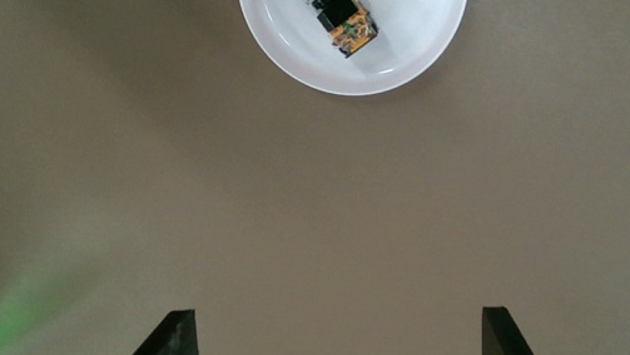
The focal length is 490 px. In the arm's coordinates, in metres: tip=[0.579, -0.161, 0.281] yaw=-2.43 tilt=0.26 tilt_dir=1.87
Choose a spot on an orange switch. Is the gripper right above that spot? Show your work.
Orange switch: pixel (339, 12)
Spot straight below the gripper: (388, 98)
Error right in the picture ≈ -0.036 m
Error up in the picture ≈ 0.076 m
Picture right, in the arm's axes = (cos(yaw), sin(yaw)) = (cos(-2.43), sin(-2.43)) = (-0.757, -0.653)
Picture up, in the arm's axes = (-sin(yaw), cos(yaw)) = (0.653, -0.757)
Move = error right × picture right + error up × picture up = -0.036 × (-0.757, -0.653) + 0.076 × (0.653, -0.757) = (0.077, -0.034) m
Goal = tip + move = (0.579, -0.161) + (0.077, -0.034) = (0.656, -0.195) m
Length of the move = √(0.077² + (-0.034)²) = 0.084 m
Lined up (within 0.02 m)? 0.084 ≥ 0.02, so no
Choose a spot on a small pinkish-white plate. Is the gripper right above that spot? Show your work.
Small pinkish-white plate: pixel (426, 25)
Spot straight below the gripper: (388, 98)
Error right in the picture ≈ 0.032 m
Error up in the picture ≈ 0.063 m
Picture right, in the arm's axes = (cos(yaw), sin(yaw)) = (cos(-2.43), sin(-2.43)) = (-0.757, -0.653)
Picture up, in the arm's axes = (-sin(yaw), cos(yaw)) = (0.653, -0.757)
Move = error right × picture right + error up × picture up = 0.032 × (-0.757, -0.653) + 0.063 × (0.653, -0.757) = (0.017, -0.069) m
Goal = tip + move = (0.579, -0.161) + (0.017, -0.069) = (0.596, -0.230) m
Length of the move = √(0.017² + (-0.069)²) = 0.071 m
Lined up (within 0.02 m)? 0.071 ≥ 0.02, so no
